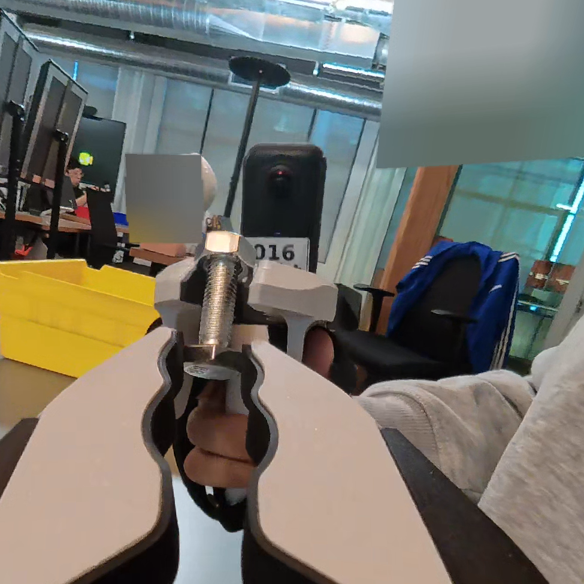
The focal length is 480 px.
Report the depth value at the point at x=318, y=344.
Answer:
Roughly 20.9cm.
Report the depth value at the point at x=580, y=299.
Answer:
Roughly 401.3cm.
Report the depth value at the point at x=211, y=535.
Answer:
Roughly 28.7cm.
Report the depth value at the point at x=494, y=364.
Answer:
Roughly 233.8cm.
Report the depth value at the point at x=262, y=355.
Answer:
Roughly 11.5cm.
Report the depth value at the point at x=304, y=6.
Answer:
Roughly 462.4cm.
